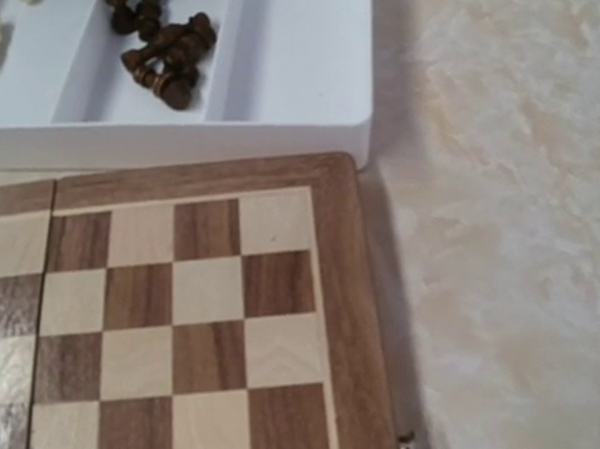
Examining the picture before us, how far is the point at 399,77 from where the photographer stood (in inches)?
15.48

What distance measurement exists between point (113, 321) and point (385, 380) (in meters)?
0.115

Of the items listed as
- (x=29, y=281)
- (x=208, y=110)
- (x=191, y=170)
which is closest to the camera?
(x=29, y=281)

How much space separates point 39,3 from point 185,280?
0.260 meters

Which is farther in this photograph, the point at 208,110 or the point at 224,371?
the point at 208,110

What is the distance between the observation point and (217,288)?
0.295 meters

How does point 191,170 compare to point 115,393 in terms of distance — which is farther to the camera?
point 191,170

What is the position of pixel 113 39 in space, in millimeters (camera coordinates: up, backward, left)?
(114, -418, 114)

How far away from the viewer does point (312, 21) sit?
41.9 cm

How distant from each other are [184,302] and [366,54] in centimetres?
16.3

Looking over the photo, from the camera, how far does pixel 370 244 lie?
13.09 inches

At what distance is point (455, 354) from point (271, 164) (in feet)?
0.399

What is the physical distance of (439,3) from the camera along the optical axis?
428mm

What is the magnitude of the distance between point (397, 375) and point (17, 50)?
30.8 centimetres

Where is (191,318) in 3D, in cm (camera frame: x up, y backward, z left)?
(-3.9, -28.7, 4.5)

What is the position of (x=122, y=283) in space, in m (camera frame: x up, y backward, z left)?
(-0.025, -0.299, 0.077)

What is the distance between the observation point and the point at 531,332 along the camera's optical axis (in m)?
0.303

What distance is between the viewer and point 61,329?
0.287 metres

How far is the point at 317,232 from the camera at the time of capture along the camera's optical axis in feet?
1.010

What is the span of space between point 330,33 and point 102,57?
13.6 centimetres

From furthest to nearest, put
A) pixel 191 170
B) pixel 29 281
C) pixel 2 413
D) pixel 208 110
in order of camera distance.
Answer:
pixel 208 110 > pixel 191 170 > pixel 29 281 > pixel 2 413

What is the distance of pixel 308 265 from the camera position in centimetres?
29.9

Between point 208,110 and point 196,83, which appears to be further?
point 196,83
